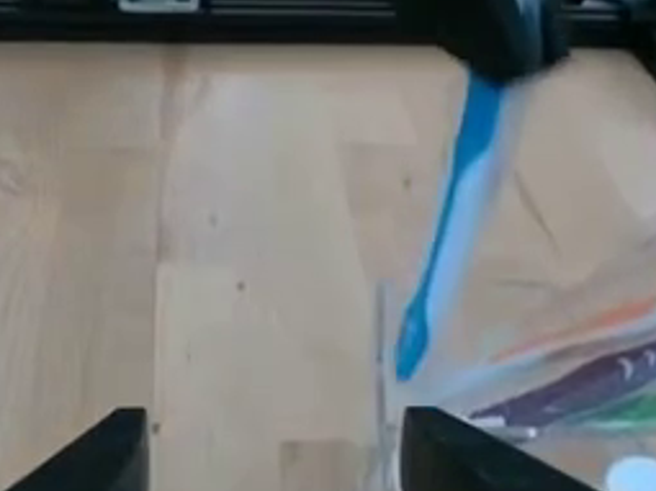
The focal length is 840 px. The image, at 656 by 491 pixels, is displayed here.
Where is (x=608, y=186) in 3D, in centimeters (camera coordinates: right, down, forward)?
(14.2, -2.9, 46.0)

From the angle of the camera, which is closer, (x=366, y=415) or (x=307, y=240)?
(x=366, y=415)

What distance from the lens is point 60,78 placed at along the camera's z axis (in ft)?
1.595

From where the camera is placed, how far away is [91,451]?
85 millimetres

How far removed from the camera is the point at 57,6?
1.682 feet

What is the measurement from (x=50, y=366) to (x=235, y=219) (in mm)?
123

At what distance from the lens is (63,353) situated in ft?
1.061

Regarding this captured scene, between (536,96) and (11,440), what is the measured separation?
0.371m

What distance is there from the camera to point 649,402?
0.696 ft

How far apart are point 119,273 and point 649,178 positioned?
0.928 feet

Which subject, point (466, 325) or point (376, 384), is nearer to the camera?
point (376, 384)

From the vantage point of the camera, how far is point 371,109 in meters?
0.494

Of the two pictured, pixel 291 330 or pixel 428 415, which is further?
pixel 291 330

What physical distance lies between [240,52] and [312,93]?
0.064 meters

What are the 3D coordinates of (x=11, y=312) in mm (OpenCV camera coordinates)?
(-135, 28, 337)

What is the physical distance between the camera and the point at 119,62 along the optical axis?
1.663 ft

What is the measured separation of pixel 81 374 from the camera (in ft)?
1.038
